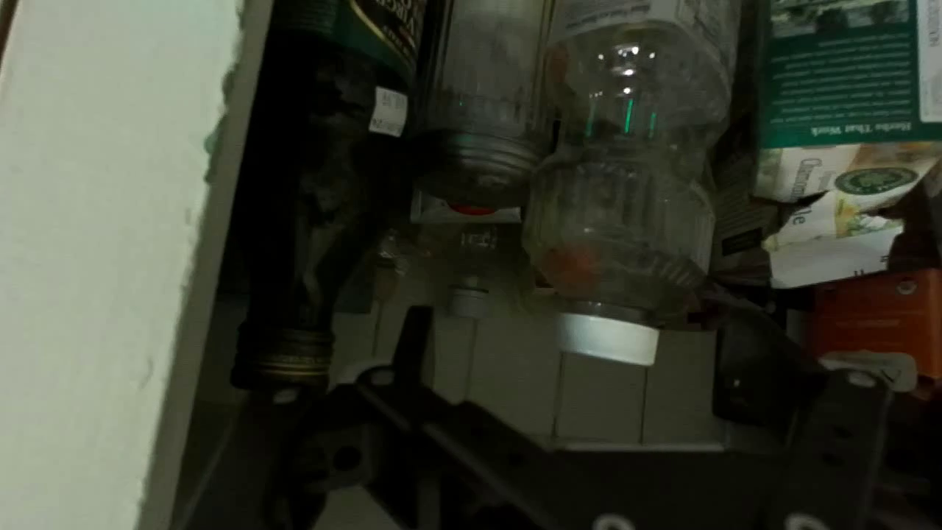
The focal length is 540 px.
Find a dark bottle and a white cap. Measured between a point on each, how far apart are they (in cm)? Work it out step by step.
Dark bottle: pixel (341, 46), depth ≈ 20.0 cm
White cap: pixel (600, 337), depth ≈ 19.8 cm
Difference in the image plane ≈ 14.4 cm
Depth difference = 20.0 − 19.8 = 0.2 cm
Distance = √(difference in the image plane² + depth difference²) = √(14.4² + 0.2²) = 14.4 cm
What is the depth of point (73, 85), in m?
0.118
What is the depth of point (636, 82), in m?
0.203
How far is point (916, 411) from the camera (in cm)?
11.3
